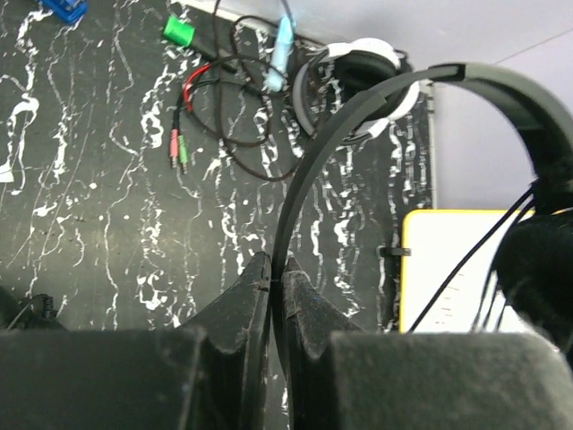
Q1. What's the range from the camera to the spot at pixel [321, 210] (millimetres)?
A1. 599 millimetres.

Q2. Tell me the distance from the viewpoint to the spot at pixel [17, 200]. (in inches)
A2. 15.0 inches.

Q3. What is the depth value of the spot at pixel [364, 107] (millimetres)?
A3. 134 millimetres.

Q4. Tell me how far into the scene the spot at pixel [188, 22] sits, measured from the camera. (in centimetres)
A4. 50.4 centimetres.

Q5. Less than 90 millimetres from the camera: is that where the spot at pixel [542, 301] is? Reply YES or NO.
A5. NO.

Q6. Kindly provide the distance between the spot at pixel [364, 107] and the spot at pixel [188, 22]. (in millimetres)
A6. 455 millimetres.

